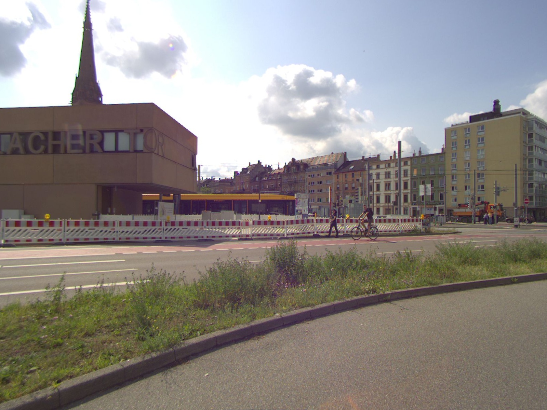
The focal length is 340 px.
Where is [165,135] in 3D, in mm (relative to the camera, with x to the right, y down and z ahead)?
(-7213, -4488, 22141)

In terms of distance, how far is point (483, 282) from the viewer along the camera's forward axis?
7009mm

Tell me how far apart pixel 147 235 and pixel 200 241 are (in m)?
3.50

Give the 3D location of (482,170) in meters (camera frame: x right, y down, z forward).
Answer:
(48.95, -7.80, 81.81)

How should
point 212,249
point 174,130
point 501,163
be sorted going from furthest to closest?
1. point 501,163
2. point 174,130
3. point 212,249

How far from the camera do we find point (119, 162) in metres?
19.8

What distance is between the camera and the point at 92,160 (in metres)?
19.9

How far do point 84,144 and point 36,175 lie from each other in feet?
12.0

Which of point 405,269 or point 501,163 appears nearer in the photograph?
point 405,269

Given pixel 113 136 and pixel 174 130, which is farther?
pixel 174 130

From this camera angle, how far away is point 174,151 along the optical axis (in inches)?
934

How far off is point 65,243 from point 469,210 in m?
54.6

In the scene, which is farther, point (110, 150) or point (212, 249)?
point (110, 150)

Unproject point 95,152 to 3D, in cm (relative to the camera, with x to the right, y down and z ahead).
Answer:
(-1081, -305, 1986)

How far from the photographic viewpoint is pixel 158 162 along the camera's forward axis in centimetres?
2086

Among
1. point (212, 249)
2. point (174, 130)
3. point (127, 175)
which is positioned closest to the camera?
point (212, 249)

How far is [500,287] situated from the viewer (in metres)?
6.61

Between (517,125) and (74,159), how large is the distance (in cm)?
8869

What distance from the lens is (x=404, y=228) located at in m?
23.6

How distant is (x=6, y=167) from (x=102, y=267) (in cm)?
1768

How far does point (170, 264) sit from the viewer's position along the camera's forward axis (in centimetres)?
881

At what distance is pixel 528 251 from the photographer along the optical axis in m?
11.4

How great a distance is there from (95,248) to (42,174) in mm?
12441
